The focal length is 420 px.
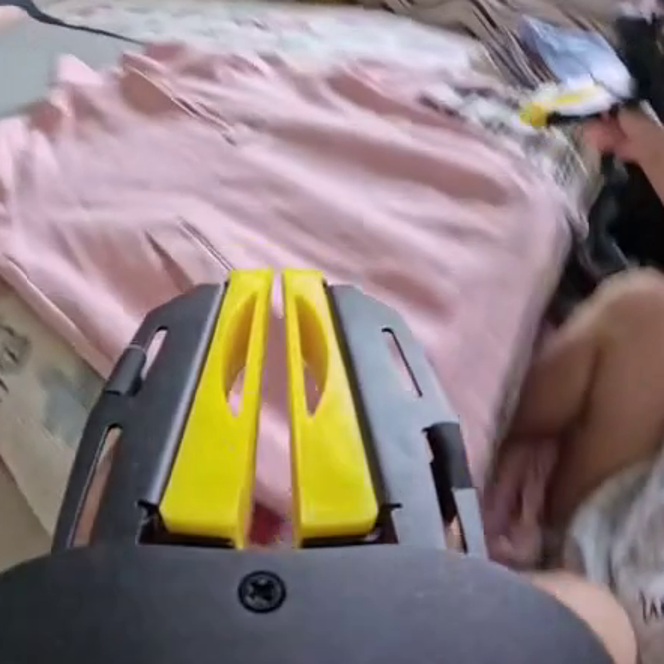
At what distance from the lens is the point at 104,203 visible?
15.97 inches

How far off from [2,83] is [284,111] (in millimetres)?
656

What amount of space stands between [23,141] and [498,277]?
24.99 inches

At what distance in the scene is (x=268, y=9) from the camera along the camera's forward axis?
1.13 m

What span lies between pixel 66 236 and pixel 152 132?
0.23 meters

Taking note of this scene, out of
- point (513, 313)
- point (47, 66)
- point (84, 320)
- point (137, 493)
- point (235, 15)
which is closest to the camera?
point (137, 493)

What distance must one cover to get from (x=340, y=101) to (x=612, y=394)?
1.955ft

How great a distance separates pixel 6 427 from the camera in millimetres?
292

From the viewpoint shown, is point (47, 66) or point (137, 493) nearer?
point (137, 493)

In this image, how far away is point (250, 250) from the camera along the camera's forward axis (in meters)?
0.38

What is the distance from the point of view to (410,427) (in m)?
0.08

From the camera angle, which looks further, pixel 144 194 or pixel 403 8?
pixel 403 8

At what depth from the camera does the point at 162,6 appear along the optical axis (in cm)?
108.3

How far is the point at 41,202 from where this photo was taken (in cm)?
39.7

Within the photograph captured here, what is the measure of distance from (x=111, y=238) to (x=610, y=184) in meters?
1.05

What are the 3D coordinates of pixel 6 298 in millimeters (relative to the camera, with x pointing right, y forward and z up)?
(-316, 335, 22)

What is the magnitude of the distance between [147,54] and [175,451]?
850 millimetres

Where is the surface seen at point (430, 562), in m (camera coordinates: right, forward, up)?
(0.015, 0.056, -0.033)

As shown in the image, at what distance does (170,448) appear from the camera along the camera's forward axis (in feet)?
0.24

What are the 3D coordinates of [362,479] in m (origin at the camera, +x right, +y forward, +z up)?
(0.006, 0.073, -0.026)

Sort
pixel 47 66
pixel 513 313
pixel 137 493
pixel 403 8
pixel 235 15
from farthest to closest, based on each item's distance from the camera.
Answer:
pixel 403 8 > pixel 235 15 > pixel 47 66 > pixel 513 313 > pixel 137 493

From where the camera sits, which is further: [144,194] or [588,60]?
[588,60]

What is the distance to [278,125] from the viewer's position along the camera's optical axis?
0.54m
